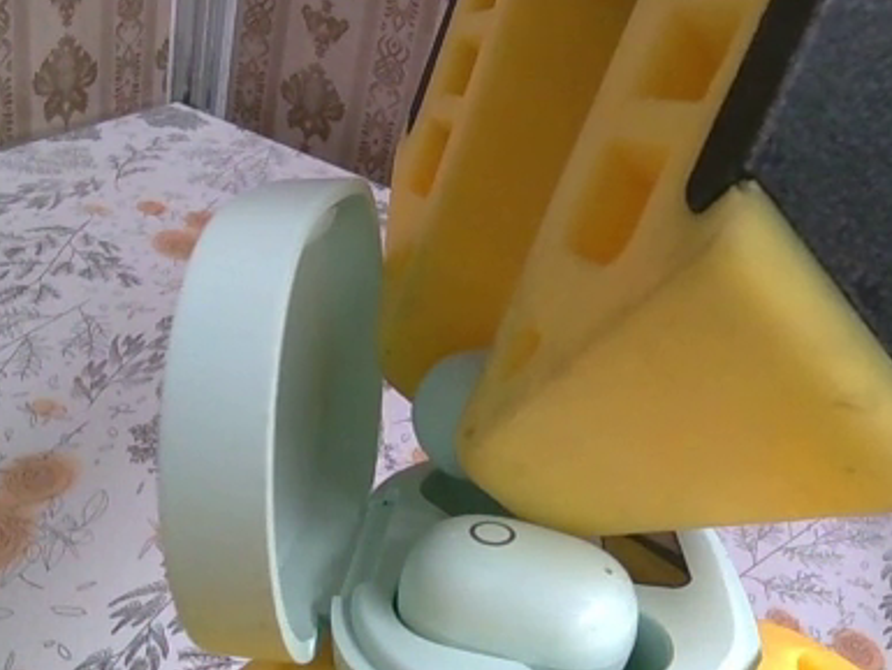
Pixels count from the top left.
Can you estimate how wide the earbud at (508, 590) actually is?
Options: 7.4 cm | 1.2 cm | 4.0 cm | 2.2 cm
1.2 cm
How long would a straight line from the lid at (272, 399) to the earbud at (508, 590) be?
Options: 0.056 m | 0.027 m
0.027 m
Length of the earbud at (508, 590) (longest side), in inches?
0.8 in
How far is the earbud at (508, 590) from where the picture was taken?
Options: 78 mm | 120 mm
78 mm
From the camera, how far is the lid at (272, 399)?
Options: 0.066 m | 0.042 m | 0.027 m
0.066 m
